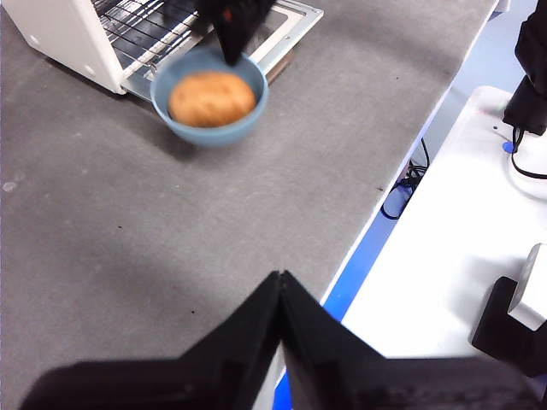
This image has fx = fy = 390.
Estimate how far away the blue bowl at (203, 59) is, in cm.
45.2
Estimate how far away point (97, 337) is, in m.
0.413
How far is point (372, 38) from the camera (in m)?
0.634
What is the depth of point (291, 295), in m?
0.109
